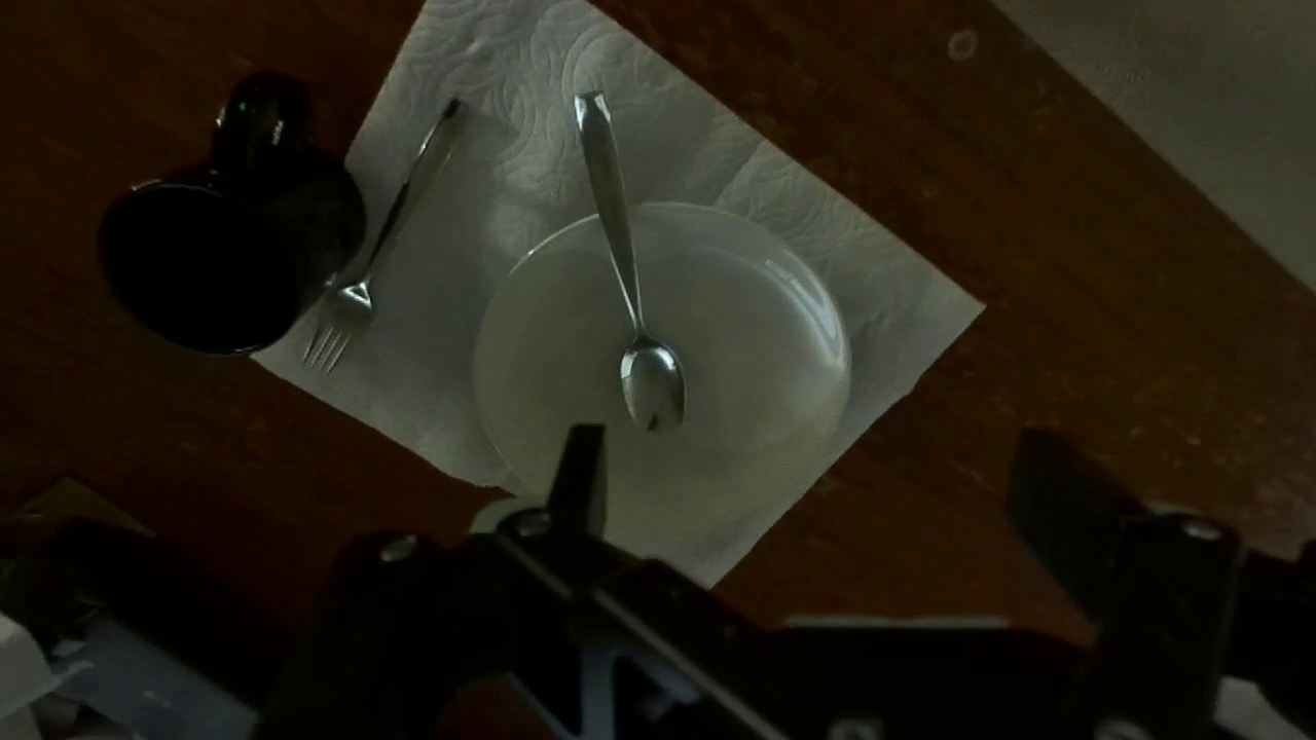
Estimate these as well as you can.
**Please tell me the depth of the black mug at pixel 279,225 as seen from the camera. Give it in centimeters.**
32.0 cm, roughly.

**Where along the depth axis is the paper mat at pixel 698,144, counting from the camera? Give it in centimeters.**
I'd say 40.0 cm.

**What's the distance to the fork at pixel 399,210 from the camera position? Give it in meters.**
Looks like 0.408 m.

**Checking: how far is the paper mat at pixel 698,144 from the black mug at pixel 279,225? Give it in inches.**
Close to 8.2 in.

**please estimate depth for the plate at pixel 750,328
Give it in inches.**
Approximately 17.1 in.

